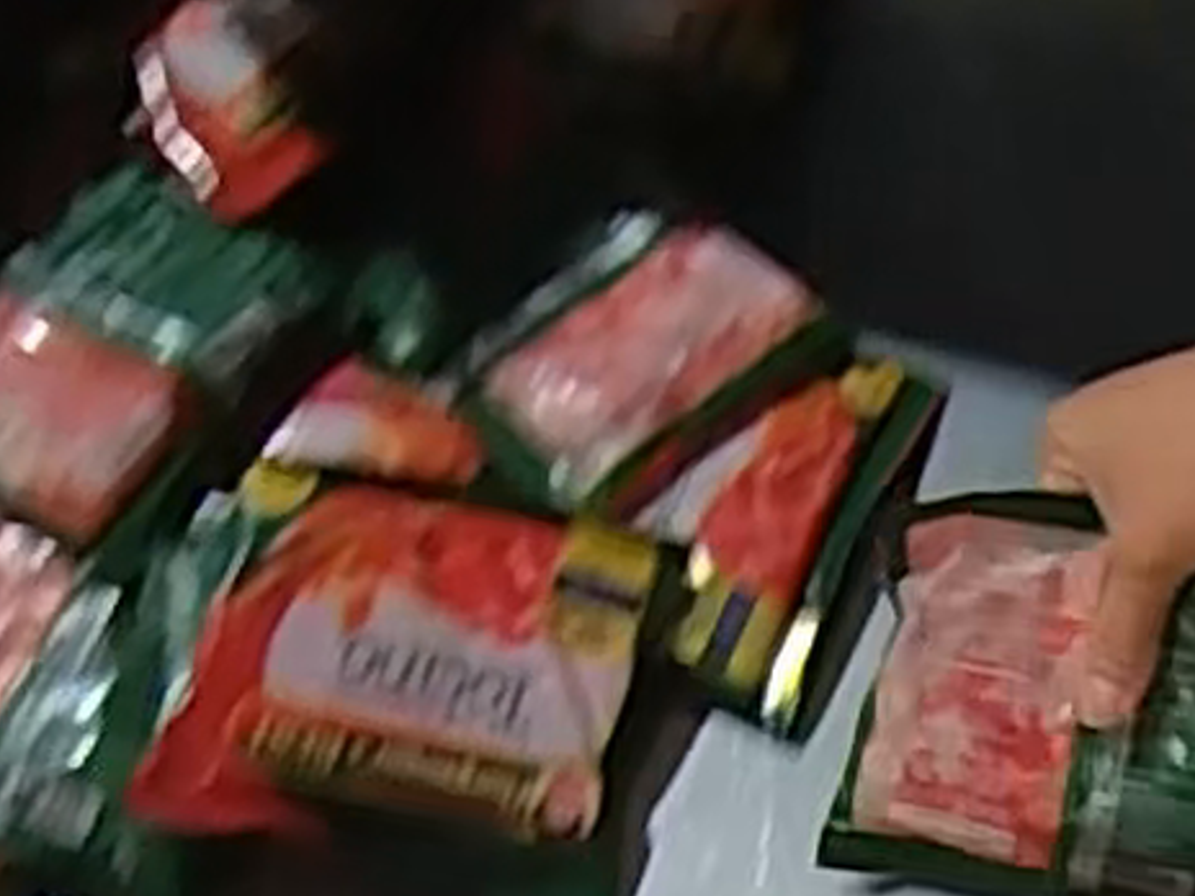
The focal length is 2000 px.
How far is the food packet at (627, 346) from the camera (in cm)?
70.5
